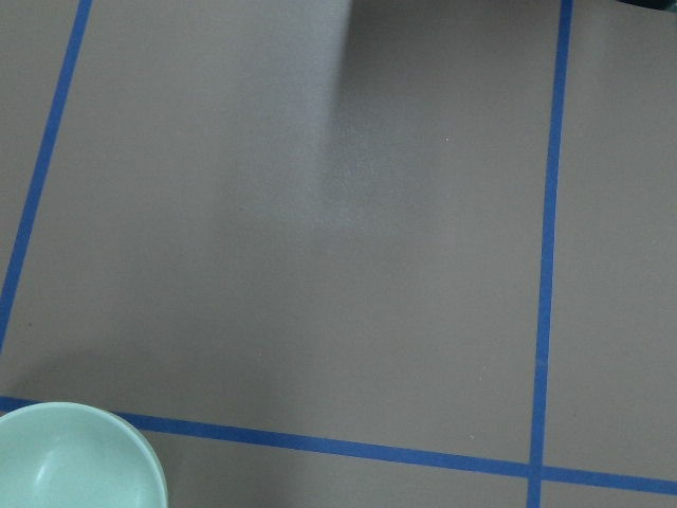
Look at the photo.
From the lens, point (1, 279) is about 36 cm away.
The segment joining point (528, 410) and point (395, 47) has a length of 31 cm.
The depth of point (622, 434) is 37 cm.
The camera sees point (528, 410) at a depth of 36 cm.
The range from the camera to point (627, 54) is 42 cm.
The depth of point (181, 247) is 37 cm.
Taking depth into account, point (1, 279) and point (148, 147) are 14 cm apart.
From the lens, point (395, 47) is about 41 cm away.
